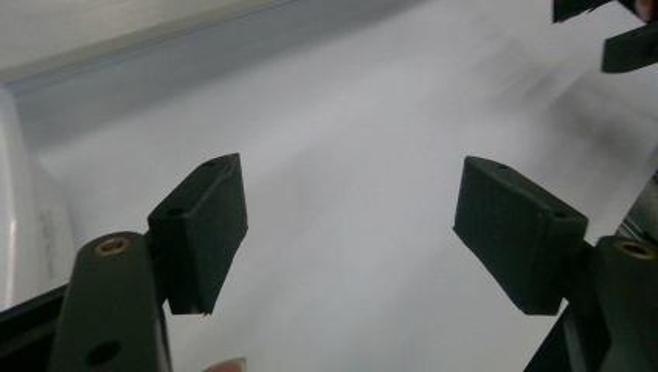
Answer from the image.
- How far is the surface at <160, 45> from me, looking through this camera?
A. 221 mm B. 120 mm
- A. 221 mm
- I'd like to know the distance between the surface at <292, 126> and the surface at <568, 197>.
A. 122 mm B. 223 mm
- B. 223 mm
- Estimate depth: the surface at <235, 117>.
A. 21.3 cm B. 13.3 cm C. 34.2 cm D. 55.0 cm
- A. 21.3 cm
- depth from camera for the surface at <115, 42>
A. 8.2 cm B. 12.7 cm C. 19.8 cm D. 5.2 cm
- C. 19.8 cm
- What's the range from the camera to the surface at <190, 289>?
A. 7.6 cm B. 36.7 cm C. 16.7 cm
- A. 7.6 cm
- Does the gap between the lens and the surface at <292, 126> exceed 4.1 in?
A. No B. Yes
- B. Yes
